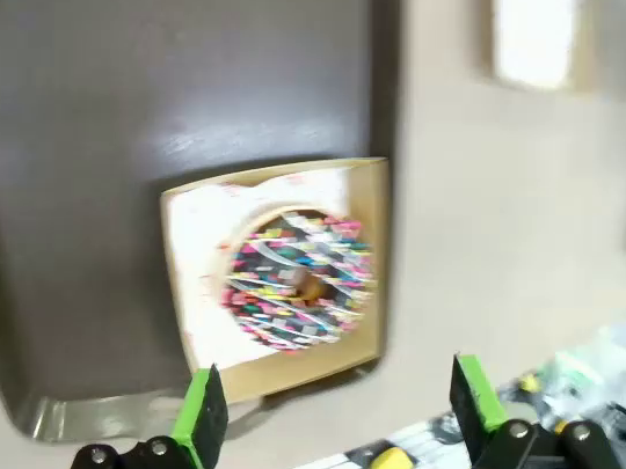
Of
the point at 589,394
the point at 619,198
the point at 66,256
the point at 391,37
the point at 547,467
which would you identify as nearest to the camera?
the point at 547,467

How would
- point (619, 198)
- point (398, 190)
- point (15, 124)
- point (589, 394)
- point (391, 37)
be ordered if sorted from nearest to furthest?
1. point (15, 124)
2. point (391, 37)
3. point (398, 190)
4. point (619, 198)
5. point (589, 394)

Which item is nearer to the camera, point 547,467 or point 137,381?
point 547,467

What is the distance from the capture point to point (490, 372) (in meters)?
0.426

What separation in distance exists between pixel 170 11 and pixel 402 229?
0.758 ft

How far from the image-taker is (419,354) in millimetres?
370

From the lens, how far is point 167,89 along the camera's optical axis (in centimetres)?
23.2

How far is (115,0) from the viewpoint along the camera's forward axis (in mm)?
204

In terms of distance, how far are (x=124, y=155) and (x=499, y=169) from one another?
30.6 cm

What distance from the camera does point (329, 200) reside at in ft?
0.877

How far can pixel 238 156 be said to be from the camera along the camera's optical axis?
25.9 centimetres

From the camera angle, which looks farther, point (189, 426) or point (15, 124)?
point (15, 124)

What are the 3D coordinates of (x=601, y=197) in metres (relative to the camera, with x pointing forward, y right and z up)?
(0.437, 0.359, 0.048)

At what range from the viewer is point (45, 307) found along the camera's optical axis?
23.2cm

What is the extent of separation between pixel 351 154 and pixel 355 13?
0.330ft

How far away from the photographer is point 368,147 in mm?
290

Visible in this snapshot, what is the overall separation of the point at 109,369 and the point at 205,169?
0.153 m

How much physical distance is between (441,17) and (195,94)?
7.77 inches

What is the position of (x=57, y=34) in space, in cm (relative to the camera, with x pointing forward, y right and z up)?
(19.6, -15.3, 11.8)

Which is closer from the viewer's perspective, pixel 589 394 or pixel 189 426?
pixel 189 426

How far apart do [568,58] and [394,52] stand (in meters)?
0.240

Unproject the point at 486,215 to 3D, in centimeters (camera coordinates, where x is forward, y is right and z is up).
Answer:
(35.9, 15.7, 1.7)

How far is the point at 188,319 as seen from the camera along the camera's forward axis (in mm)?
238
